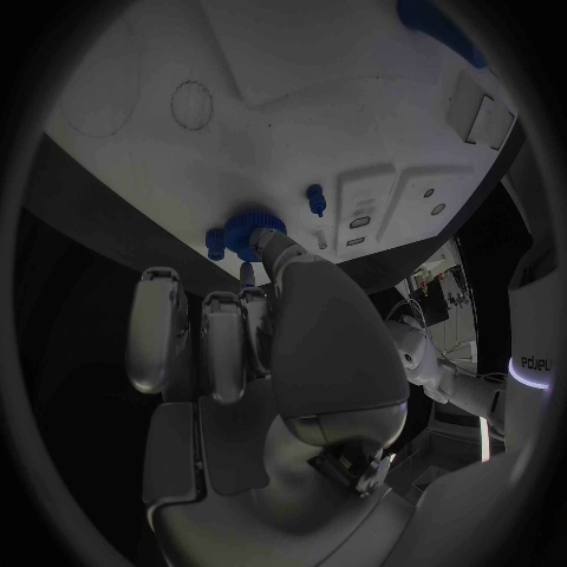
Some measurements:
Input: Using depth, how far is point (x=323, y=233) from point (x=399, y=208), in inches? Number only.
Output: 3.7
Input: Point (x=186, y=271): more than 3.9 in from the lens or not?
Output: Yes
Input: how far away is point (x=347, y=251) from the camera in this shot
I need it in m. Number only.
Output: 0.210
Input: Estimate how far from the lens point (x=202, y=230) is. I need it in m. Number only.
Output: 0.143
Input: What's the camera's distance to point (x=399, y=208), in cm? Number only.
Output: 13.8
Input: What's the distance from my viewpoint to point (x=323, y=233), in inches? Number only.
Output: 7.1
